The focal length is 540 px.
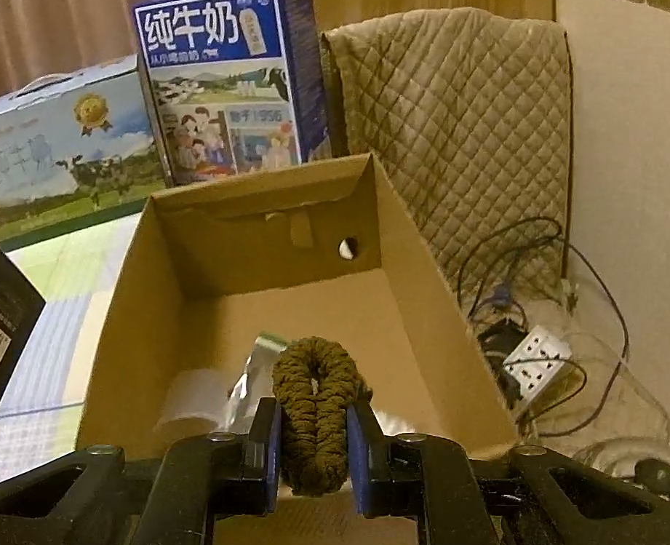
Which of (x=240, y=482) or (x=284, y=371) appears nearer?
(x=240, y=482)

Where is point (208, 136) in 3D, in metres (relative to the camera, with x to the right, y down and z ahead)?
(-0.172, -0.186, 0.715)

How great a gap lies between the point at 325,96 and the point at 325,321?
0.365 m

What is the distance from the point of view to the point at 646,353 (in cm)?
78.3

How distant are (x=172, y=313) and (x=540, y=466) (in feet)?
1.444

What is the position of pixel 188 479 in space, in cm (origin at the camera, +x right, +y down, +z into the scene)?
(-2.3, 3.2, 7.8)

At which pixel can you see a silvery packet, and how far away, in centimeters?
(254, 377), 40.1 centimeters

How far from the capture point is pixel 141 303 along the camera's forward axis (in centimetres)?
40.3

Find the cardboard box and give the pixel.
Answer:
[432,304]

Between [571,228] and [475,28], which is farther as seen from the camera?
[571,228]

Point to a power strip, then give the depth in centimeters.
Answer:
(537, 359), 75.8 centimeters

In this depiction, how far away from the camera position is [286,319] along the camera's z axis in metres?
0.511

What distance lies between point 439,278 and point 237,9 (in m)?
0.452

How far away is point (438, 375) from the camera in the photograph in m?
0.371

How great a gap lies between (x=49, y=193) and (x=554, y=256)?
0.856 metres

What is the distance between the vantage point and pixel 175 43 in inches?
25.39

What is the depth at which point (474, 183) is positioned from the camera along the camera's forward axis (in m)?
0.867

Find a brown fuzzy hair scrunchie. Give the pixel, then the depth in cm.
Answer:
(319, 406), 13.9 cm

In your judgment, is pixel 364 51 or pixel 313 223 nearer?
pixel 313 223

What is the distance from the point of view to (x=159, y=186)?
71.9 centimetres

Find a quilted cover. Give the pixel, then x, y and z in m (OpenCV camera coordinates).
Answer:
[461,122], at (0.198, -0.234, 0.815)

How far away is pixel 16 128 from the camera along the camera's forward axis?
603 millimetres
